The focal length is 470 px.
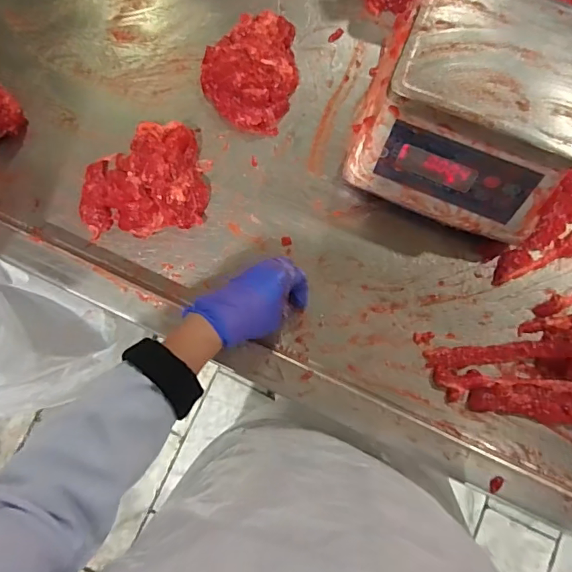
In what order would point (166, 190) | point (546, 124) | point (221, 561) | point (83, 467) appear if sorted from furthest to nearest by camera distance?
point (166, 190) → point (546, 124) → point (83, 467) → point (221, 561)

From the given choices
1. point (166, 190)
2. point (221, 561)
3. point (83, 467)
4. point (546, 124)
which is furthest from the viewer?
point (166, 190)

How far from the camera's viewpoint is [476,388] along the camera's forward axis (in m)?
0.551

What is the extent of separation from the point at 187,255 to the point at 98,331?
302mm

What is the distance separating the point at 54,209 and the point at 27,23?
0.925ft

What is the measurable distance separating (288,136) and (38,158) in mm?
327

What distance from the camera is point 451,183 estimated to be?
20.34 inches

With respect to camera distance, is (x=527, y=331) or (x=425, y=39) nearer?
(x=425, y=39)

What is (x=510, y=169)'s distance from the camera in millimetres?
483

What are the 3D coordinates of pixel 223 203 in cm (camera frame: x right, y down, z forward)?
(-8.0, -10.6, 58.1)

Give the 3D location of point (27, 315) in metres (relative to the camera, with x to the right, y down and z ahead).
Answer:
(-0.334, 0.034, 0.611)

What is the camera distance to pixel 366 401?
52.0 cm

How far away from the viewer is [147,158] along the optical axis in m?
0.539

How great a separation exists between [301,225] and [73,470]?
0.349 m

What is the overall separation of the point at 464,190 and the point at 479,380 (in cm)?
21.5

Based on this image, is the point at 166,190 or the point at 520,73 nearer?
the point at 520,73

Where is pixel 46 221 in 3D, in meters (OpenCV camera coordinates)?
(-0.297, -0.082, 0.572)

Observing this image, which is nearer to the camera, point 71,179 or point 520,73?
point 520,73

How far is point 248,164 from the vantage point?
58.6 cm

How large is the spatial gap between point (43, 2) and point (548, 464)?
34.21 inches

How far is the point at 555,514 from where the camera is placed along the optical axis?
0.506m

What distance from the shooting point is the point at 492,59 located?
454 mm

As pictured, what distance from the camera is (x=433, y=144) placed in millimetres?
488
